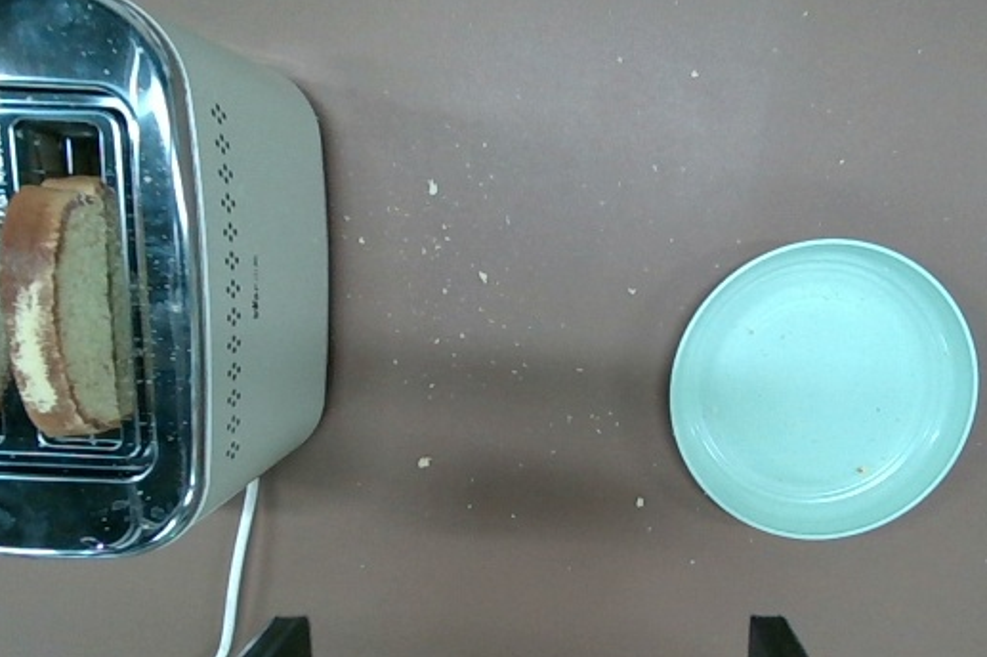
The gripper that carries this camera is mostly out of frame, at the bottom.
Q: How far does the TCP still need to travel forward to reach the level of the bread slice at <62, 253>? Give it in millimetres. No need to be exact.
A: roughly 112 mm
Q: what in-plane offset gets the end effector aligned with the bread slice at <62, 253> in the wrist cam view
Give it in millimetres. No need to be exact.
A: 179 mm left, 89 mm up
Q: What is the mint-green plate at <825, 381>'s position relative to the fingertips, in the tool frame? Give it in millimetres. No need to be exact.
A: 174 mm right, 14 mm up, 332 mm forward
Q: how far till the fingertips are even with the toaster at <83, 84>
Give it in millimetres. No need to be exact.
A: roughly 143 mm
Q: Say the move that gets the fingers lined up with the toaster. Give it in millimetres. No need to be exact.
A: 188 mm left, 157 mm up
